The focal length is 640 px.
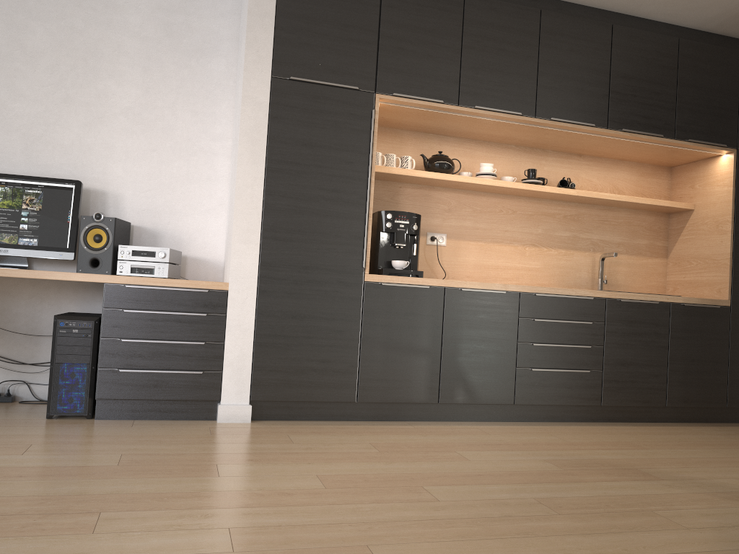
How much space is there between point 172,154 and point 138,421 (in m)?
1.64

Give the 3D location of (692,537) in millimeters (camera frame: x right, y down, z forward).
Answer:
(1043, 840, 2067)

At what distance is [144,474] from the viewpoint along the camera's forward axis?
2394 millimetres

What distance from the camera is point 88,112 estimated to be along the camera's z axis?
12.5 feet

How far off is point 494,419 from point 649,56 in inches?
102

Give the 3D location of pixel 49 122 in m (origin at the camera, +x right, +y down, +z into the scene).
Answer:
(-1.88, -0.91, 3.76)

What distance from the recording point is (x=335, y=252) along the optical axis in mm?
3617

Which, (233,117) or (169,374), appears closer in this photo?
(169,374)

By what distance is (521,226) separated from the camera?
462cm

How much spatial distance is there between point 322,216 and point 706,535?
7.73 feet

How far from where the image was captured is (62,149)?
378cm

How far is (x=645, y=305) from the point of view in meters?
4.20

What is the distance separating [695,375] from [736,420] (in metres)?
0.52

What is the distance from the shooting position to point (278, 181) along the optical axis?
353 cm

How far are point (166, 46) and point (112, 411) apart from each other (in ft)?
7.27

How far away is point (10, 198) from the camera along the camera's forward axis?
3573mm

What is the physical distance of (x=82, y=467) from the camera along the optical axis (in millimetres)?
2430

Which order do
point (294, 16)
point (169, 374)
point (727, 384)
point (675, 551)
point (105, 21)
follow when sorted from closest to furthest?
1. point (675, 551)
2. point (169, 374)
3. point (294, 16)
4. point (105, 21)
5. point (727, 384)

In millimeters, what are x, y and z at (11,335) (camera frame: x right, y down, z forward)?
(-2064, 335, 3686)

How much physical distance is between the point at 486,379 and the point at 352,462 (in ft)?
4.49

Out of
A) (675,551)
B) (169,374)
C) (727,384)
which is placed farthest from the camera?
(727,384)

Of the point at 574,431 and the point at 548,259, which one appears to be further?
the point at 548,259

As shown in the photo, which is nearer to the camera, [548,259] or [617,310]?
[617,310]
